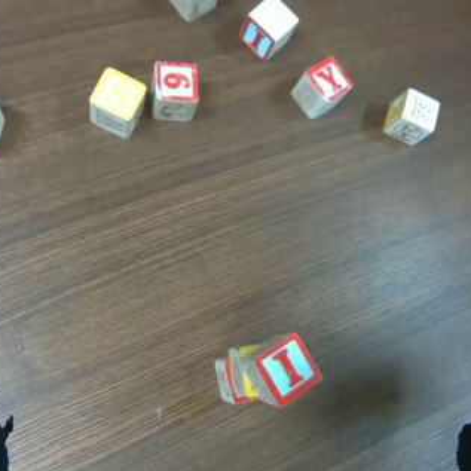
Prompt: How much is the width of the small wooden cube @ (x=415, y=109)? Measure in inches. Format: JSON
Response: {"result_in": 1.6}

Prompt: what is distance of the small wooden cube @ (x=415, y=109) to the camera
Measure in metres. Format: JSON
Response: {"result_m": 0.389}

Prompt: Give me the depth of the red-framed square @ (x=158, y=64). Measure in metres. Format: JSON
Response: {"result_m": 0.336}

